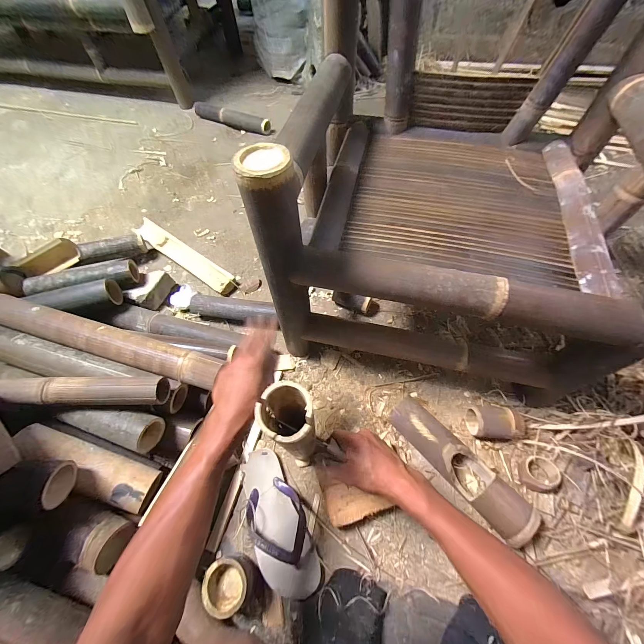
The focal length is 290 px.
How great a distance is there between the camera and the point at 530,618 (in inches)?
10.86

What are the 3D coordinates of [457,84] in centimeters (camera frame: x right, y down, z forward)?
(28.1, -49.2, 59.4)

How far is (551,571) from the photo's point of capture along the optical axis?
517 millimetres

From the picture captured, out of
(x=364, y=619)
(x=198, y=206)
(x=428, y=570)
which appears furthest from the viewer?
(x=198, y=206)

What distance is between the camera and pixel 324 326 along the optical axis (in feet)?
2.076

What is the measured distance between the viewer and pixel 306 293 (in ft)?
1.931

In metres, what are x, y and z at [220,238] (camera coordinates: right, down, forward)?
(-0.354, -0.289, 0.999)

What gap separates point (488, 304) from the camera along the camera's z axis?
0.434m

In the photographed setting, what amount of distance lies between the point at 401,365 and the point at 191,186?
1.082m

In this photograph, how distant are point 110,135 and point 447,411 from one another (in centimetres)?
180.5

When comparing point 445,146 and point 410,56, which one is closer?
point 410,56

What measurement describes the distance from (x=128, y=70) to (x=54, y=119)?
443mm

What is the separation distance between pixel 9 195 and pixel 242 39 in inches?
58.47

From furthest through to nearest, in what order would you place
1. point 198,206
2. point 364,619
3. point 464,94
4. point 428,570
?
point 198,206
point 464,94
point 428,570
point 364,619

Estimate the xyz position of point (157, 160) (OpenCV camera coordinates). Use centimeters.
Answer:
(-72.4, -71.4, 126.6)

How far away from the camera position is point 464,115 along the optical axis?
0.633 metres

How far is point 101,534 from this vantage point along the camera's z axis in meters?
0.448

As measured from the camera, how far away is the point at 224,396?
414 mm

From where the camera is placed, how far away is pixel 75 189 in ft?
3.803

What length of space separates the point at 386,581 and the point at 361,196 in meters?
0.719

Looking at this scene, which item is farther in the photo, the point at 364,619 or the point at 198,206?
the point at 198,206

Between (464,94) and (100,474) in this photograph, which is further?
(464,94)

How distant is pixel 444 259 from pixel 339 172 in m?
0.294
